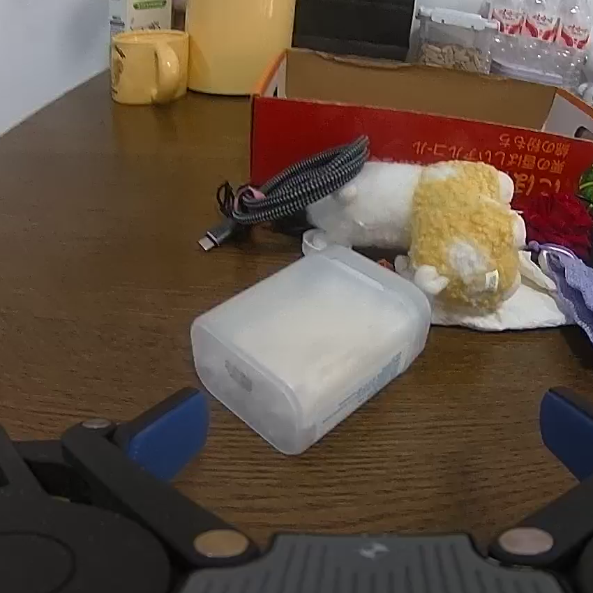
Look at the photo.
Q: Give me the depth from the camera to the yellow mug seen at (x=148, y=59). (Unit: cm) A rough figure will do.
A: 51 cm.
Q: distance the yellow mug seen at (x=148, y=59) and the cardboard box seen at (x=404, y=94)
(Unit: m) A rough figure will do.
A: 0.29 m.
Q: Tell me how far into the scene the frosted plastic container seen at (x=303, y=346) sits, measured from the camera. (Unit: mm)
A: 188 mm.
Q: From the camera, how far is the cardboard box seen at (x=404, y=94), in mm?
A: 569 mm.
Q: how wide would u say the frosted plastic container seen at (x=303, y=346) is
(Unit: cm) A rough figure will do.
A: 6 cm.
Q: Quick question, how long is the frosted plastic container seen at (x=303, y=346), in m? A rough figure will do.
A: 0.09 m.
